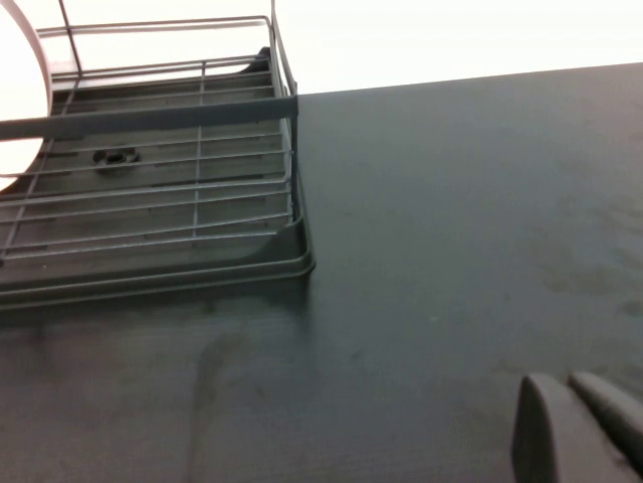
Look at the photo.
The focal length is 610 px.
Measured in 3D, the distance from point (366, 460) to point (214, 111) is 20.5 cm.
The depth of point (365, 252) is 41.2 cm.
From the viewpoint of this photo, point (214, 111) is 34.6 cm away.
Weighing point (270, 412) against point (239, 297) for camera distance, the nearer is point (270, 412).
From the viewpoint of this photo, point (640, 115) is 54.3 cm away.
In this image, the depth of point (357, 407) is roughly 32.1 cm.
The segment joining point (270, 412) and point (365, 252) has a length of 13.7 cm.
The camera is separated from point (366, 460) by 29.8 cm.
